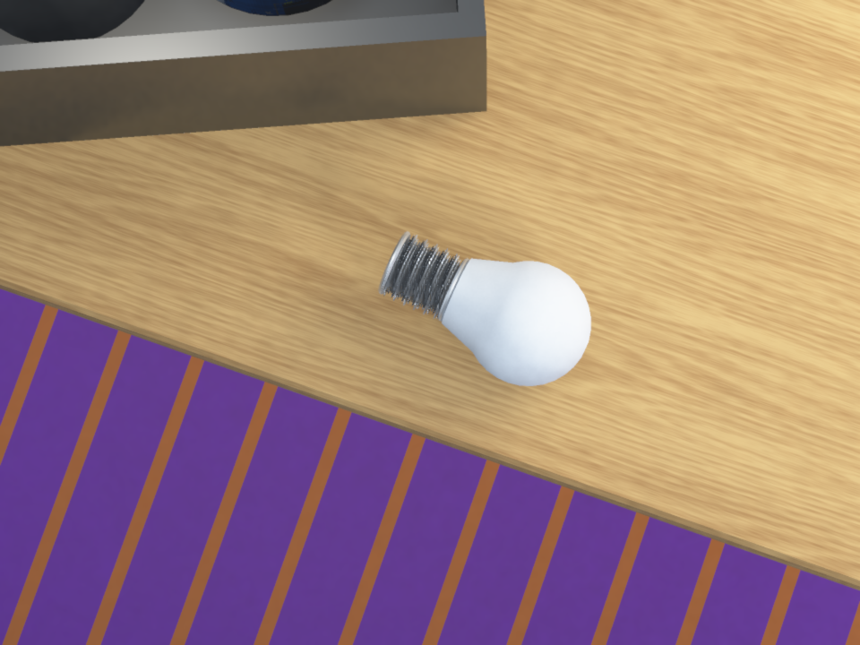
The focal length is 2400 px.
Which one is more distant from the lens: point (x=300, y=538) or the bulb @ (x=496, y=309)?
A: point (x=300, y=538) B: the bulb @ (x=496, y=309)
A
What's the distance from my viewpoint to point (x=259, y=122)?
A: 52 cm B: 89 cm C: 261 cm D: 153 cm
B
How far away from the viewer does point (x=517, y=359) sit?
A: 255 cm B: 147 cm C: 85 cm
C
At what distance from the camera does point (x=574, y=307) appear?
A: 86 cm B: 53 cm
A
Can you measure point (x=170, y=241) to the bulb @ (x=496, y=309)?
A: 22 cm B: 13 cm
B
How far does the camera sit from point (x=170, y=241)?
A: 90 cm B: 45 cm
A
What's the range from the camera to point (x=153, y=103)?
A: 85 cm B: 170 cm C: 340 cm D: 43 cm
A
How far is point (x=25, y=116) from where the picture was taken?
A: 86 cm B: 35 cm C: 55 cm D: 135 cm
A
